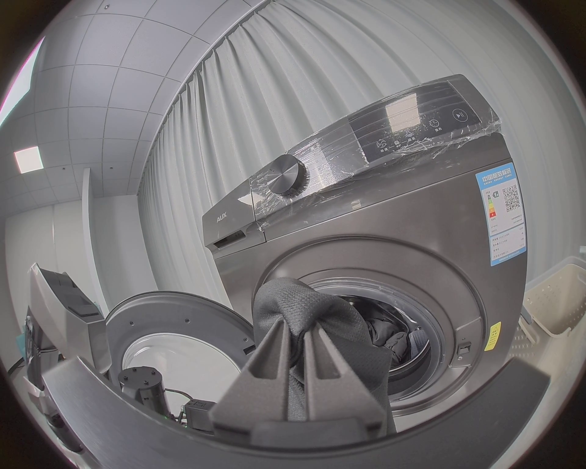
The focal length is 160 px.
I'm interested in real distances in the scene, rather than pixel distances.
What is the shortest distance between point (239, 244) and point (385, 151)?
295 millimetres

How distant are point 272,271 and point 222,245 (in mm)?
151

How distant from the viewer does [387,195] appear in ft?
0.54

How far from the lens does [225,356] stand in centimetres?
27.4

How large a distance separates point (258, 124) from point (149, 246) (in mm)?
3520

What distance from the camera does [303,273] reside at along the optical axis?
0.26 meters

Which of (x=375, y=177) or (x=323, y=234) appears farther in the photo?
(x=323, y=234)

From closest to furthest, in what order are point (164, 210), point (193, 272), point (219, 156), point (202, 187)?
point (219, 156) → point (202, 187) → point (193, 272) → point (164, 210)

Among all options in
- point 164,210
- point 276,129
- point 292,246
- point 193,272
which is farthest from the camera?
point 164,210

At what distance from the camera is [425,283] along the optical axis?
163 mm

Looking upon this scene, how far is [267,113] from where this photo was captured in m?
0.84

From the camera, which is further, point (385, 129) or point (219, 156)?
point (219, 156)

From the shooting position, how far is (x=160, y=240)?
2.07 metres

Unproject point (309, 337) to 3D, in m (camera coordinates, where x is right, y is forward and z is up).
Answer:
(0.008, 0.070, -0.051)

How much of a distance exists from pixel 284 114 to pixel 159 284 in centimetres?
366.7

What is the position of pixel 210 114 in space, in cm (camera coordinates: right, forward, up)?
(-69.7, 103.5, 99.7)

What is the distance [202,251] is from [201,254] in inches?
1.55

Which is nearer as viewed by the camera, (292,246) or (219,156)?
(292,246)

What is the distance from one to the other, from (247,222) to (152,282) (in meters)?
4.04

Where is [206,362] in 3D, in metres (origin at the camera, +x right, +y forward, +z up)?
(-0.188, 0.255, -0.276)

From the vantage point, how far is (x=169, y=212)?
1.68 meters

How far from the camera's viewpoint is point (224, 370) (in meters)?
0.26

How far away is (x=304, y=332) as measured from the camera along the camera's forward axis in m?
0.07
